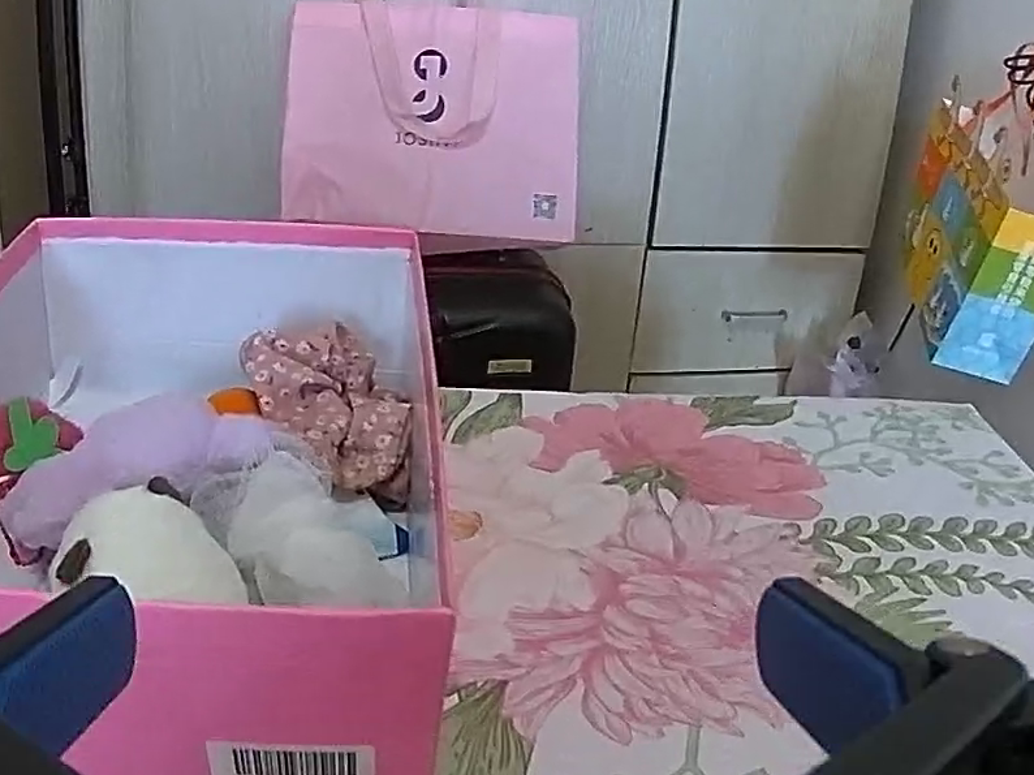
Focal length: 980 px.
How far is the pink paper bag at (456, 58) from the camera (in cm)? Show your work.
Real span ≈ 30.9 cm
Edge pixels: (290, 56), (577, 61)
Span in the image = sqrt((577 - 290)^2 + (61 - 56)^2) = 287 px
Depth = focal length * real span / span in the image = 980 * 30.9 / 287 = 105.5 cm
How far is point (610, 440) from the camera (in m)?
0.535
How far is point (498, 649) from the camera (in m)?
0.384
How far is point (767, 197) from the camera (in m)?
1.226
